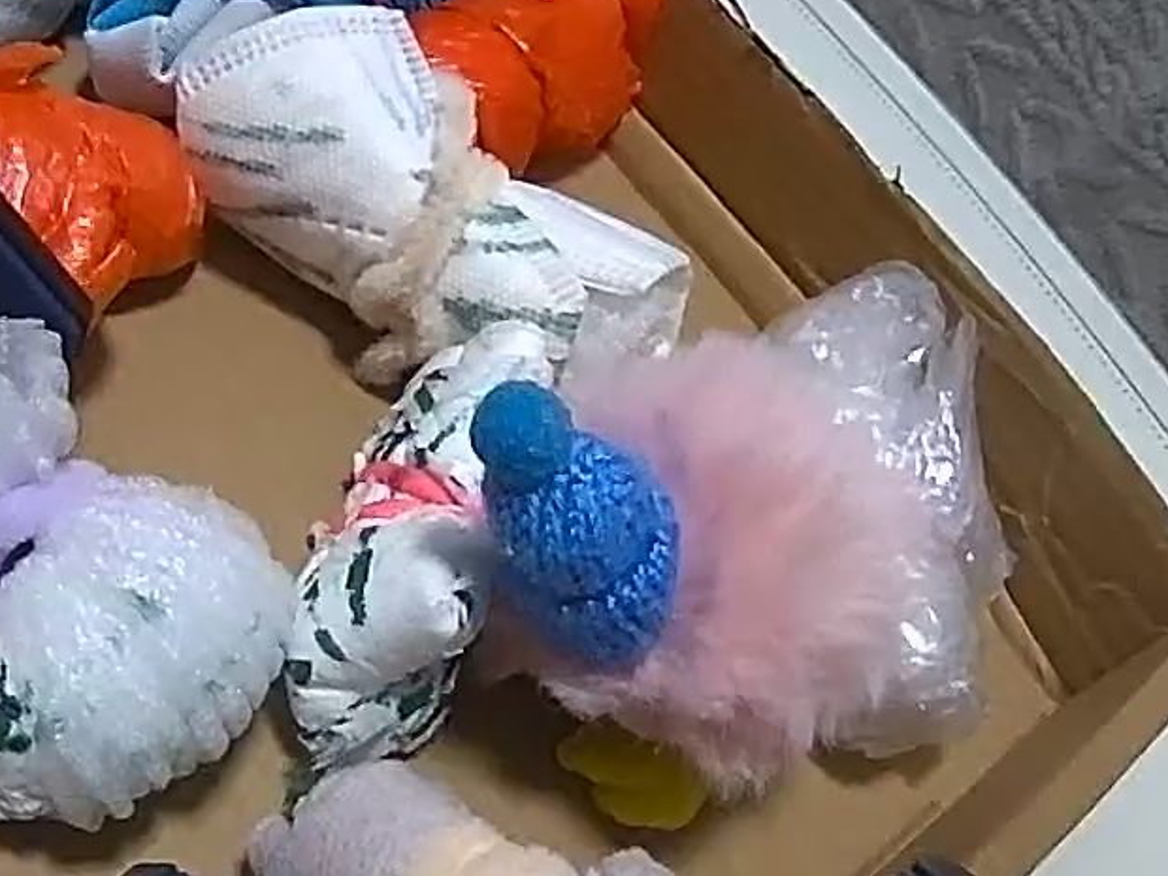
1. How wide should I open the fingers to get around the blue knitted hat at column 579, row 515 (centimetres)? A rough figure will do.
I'd put it at 2 cm.
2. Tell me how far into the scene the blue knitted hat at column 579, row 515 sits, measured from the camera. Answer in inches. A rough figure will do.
It's 7 in away.
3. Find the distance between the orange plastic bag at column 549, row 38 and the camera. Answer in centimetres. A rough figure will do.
It's roughly 26 cm from the lens.
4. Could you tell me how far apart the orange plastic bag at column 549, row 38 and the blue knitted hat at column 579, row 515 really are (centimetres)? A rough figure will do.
Approximately 13 cm.
